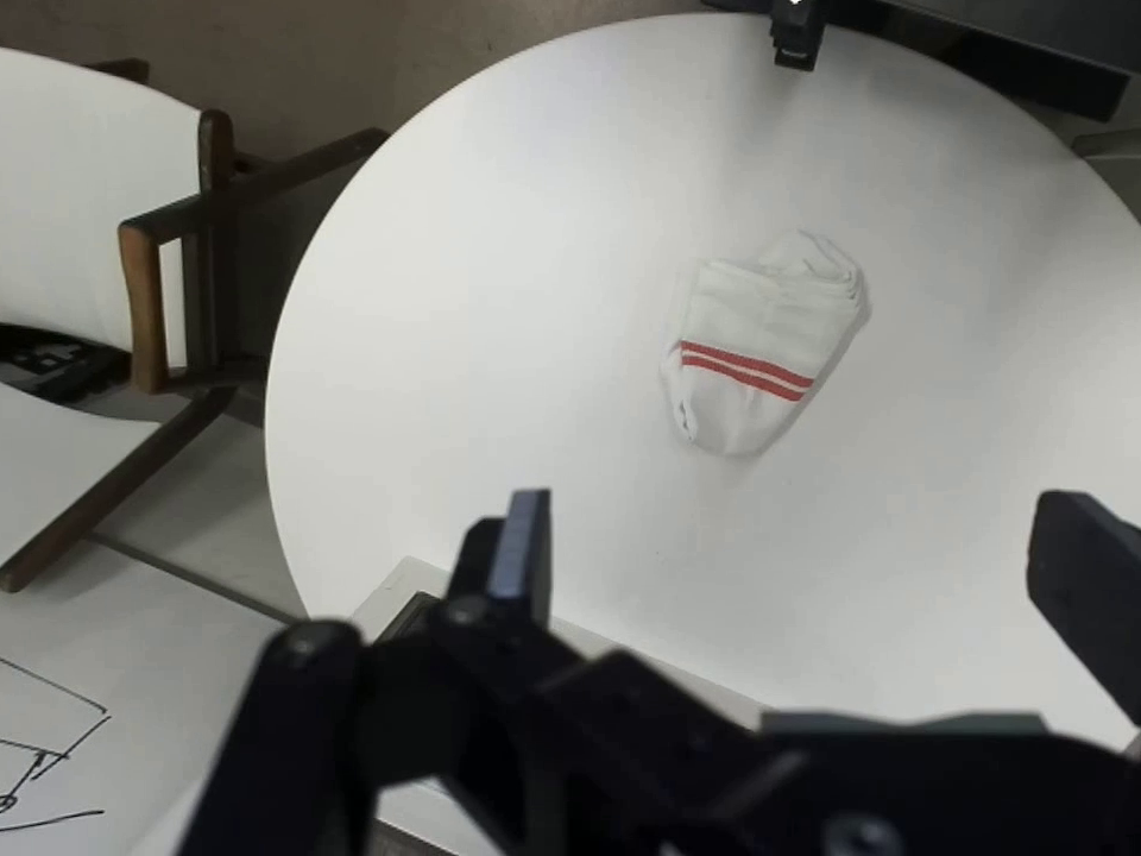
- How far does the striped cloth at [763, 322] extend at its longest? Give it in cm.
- Approximately 22.3cm.
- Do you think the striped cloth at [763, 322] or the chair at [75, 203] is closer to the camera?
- The striped cloth.
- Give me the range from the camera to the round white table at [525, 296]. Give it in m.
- Approximately 0.872m.
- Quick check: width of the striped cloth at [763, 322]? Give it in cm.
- Approximately 15.2cm.
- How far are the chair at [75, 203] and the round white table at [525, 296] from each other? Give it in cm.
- Approximately 94.1cm.
